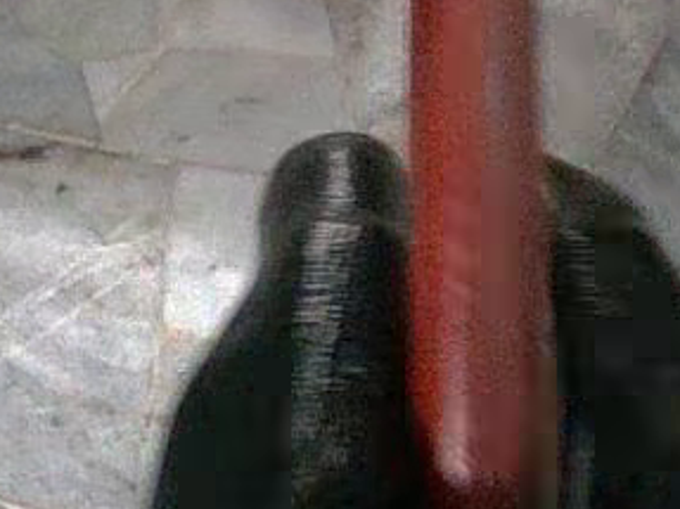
- If I'm looking through this camera, how far away is the spot at [195, 62] in m? Format: JSON
- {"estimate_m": 0.914}
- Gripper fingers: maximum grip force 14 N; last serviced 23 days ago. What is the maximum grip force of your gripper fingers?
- 14 N
- Which has the larger distance to the camera, the red bar at [467, 157] or the spot at [29, 79]? Format: JSON
- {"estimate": "spot at [29, 79]"}
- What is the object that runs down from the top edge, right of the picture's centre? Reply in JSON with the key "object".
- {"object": "red rod"}
- Give the range difference of the spot at [330, 41] relative to the spot at [586, 306]. (in m) Format: JSON
- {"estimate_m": 0.846}
- I'd like the distance from the camera to the spot at [105, 237]. (in m) Format: JSON
- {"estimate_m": 0.869}
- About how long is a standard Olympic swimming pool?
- 50 metres
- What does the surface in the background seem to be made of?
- It seems to be made of stone or stone-look tile.
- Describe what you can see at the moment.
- A blurry close-up shows a long, smooth object between two dark, rounded gripper fingers, above a pale floor with a stone-like pattern.
